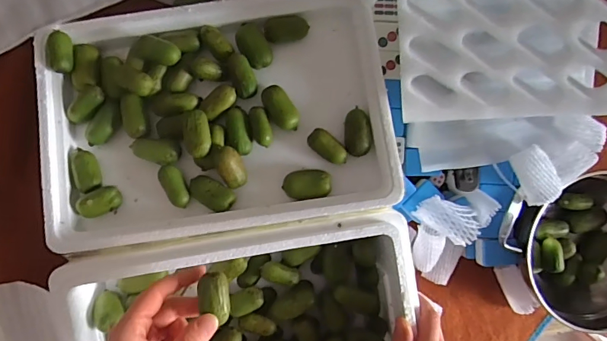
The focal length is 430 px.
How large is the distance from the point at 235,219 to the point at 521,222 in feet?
1.050

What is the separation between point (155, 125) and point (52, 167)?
0.342ft

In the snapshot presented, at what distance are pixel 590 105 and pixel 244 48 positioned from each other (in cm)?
32.9

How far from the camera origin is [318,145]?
16.85 inches

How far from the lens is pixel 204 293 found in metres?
0.341

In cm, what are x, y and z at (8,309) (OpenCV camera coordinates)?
(-31.2, 14.7, 45.5)

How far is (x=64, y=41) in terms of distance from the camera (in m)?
0.436

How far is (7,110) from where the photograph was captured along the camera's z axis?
471 millimetres

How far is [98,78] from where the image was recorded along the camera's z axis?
0.447m

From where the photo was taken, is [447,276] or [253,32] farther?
[447,276]

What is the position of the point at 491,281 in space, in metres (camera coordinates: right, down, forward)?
(0.237, 0.140, 0.541)

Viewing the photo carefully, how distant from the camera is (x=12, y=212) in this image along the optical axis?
48.2cm

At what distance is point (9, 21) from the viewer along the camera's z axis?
430mm

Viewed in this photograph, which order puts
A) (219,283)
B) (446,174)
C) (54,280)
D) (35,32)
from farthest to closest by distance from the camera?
(446,174) > (35,32) > (54,280) > (219,283)

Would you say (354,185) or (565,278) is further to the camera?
(565,278)

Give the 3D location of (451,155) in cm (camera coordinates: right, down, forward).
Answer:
(15.3, -1.5, 44.4)

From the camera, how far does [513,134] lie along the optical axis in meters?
0.437

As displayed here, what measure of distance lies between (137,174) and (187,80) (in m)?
0.110

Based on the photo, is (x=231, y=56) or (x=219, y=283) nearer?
(x=219, y=283)

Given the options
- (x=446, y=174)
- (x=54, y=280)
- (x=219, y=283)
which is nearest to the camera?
(x=219, y=283)

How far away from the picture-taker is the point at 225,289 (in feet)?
1.142

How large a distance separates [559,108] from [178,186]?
1.179ft

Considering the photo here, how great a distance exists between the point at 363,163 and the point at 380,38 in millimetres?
141
